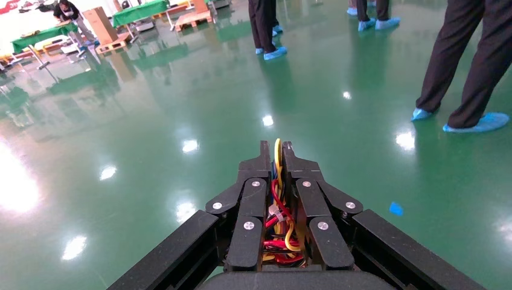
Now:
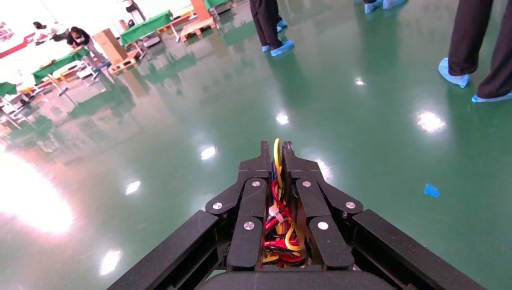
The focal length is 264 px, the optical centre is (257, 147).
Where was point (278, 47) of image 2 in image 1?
[271, 51]
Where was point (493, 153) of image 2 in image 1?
[455, 180]
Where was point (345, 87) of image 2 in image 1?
[331, 99]
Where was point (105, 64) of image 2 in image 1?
[93, 43]
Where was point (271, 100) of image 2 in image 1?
[258, 103]
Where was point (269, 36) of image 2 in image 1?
[264, 40]
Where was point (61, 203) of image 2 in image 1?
[30, 182]
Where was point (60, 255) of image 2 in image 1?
[23, 236]
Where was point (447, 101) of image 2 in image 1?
[421, 127]
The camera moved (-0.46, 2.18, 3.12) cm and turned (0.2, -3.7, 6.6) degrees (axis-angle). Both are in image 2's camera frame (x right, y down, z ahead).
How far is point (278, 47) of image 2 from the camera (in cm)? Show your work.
Match in image 1: (271, 51)
Lens distortion: small
Without the rotation = (271, 51) rotated by (-0.2, 3.7, -6.6) degrees = (277, 50)
Parallax in y = 50 - 47 = 3 px, too small to triangulate
Estimated depth ≈ 289.2 cm
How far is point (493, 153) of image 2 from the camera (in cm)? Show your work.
Match in image 1: (455, 180)
Lens distortion: small
Without the rotation = (455, 180) rotated by (-0.2, 3.7, -6.6) degrees = (486, 157)
Parallax in x = 486 - 493 = -7 px, too small to triangulate
Estimated depth ≈ 111.3 cm
